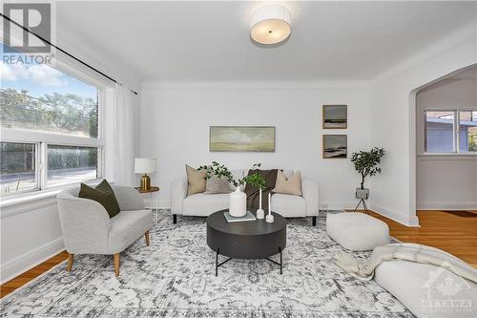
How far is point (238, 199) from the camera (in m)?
2.355
